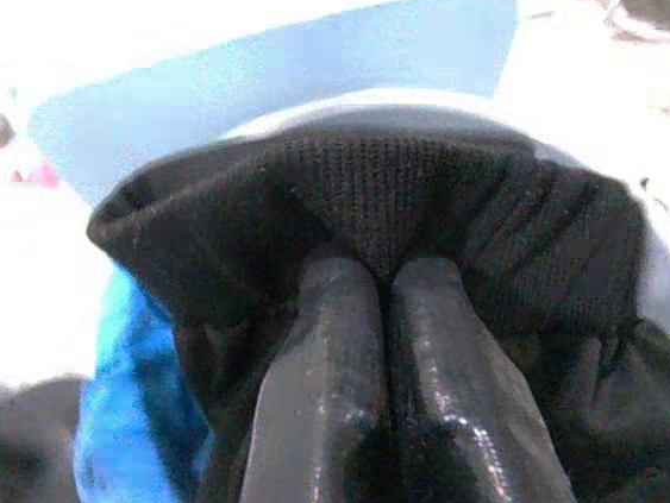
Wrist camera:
Less than 400 millimeters between the lens and pixel [4, 329]?
Nope
Less than 200 millimeters between the lens and pixel [571, 350]?
Yep
Less than 200 millimeters between the lens and pixel [599, 484]?
Yep
Less than 80 millimeters between the lens and pixel [244, 346]?
Nope
Less than 200 millimeters between the lens and pixel [414, 43]?
Nope
Less than 60 millimeters between the lens and pixel [352, 146]?
Nope
distance camera pixel [549, 287]
A rough figure will do.
114 millimeters
distance pixel [352, 146] and pixel [4, 329]
A rough figure will do.
1012 millimeters
